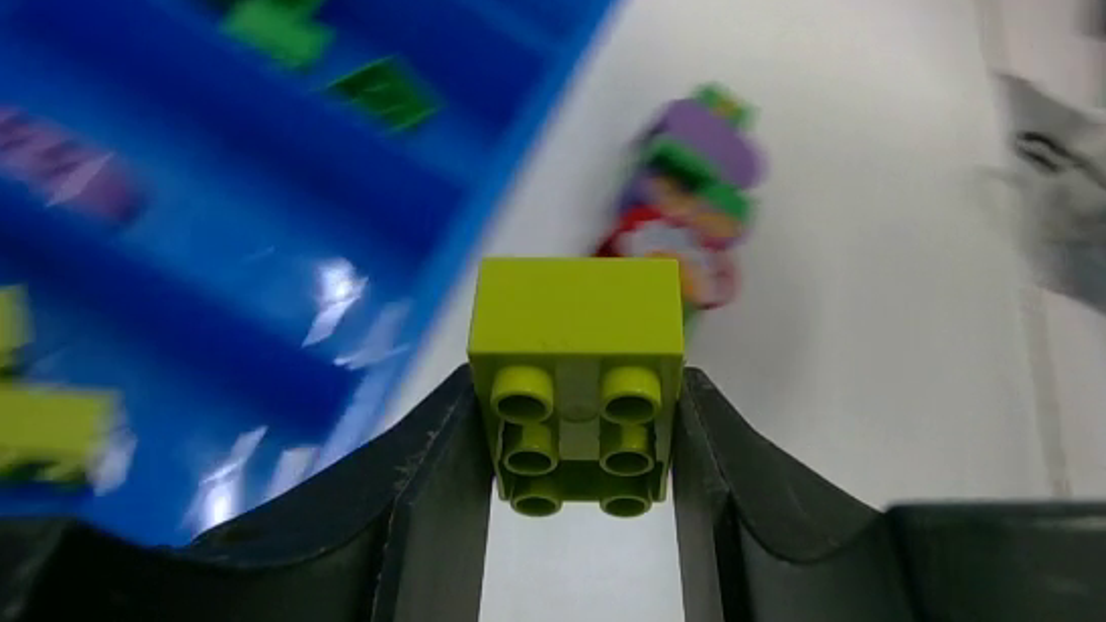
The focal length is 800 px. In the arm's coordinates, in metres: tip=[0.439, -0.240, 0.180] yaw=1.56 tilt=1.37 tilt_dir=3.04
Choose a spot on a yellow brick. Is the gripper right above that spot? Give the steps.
Yellow brick: at (578, 331)
Spot straight below the gripper: (583, 385)
Error right in the picture ≈ -0.012 m
Error up in the picture ≈ -0.003 m
Picture right, in the arm's axes = (cos(yaw), sin(yaw)) = (cos(1.56), sin(1.56)) = (0.011, 1.000)
Picture up, in the arm's axes = (-sin(yaw), cos(yaw)) = (-1.000, 0.011)
Move = error right * picture right + error up * picture up = -0.012 * (0.011, 1.000) + (-0.003) * (-1.000, 0.011) = (0.003, -0.012) m
Goal = tip + move = (0.439, -0.240) + (0.003, -0.012) = (0.442, -0.252) m
Length of the move = sqrt(0.003^2 + (-0.012)^2) = 0.012 m
Lined up (within 0.02 m)? 0.012 < 0.02, so yes
